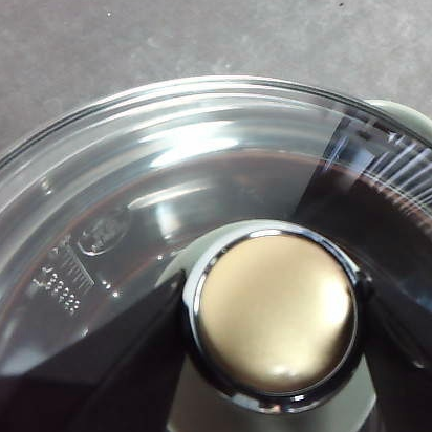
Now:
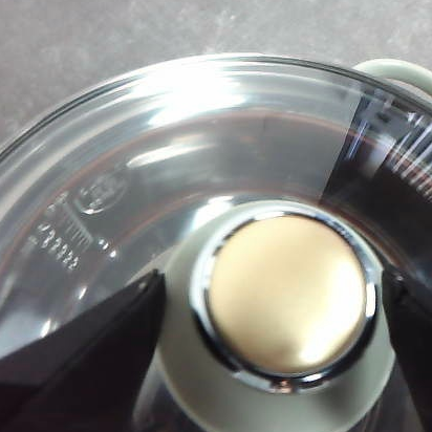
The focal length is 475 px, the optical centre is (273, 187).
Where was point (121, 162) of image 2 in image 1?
[122, 204]
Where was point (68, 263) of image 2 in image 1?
[70, 305]
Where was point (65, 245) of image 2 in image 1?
[67, 288]
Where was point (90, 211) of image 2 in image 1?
[92, 253]
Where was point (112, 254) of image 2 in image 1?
[113, 295]
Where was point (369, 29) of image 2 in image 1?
[358, 73]
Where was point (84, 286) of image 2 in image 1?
[85, 327]
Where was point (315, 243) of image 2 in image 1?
[303, 265]
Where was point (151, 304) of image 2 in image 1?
on the gripper
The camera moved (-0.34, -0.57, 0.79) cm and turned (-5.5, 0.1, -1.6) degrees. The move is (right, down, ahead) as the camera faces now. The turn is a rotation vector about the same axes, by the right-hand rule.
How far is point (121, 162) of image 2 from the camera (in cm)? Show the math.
Match in image 1: (122, 204)
Lens distortion: small
Without the rotation = (122, 204) rotated by (5.5, -0.1, 1.6) degrees = (121, 154)
Shift in y = 154 - 162 = -8 px, too small to triangulate
Depth ≈ 21.5 cm
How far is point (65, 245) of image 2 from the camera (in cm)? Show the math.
Match in image 1: (67, 288)
Lens distortion: small
Without the rotation = (67, 288) rotated by (5.5, -0.1, 1.6) degrees = (67, 236)
Shift in y = 236 - 245 = -9 px, too small to triangulate
Depth ≈ 20.8 cm
